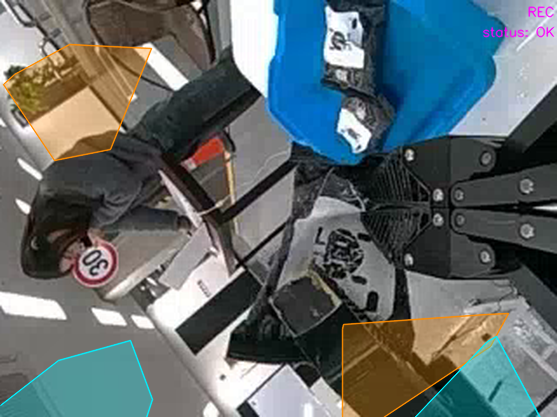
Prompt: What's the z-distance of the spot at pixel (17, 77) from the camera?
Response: roughly 6.67 m

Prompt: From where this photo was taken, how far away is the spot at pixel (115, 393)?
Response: roughly 3.96 m

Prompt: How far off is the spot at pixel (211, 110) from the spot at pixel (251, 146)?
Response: roughly 2.54 m

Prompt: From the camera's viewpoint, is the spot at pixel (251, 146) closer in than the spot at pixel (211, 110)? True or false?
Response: false

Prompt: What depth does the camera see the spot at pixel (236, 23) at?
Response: roughly 0.68 m

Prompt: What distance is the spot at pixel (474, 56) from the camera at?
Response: roughly 0.30 m

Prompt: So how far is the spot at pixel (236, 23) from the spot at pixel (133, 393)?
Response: roughly 4.71 m

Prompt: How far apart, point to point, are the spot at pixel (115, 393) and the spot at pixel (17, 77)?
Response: roughly 6.12 m

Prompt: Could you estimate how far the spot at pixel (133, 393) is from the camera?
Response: roughly 4.30 m

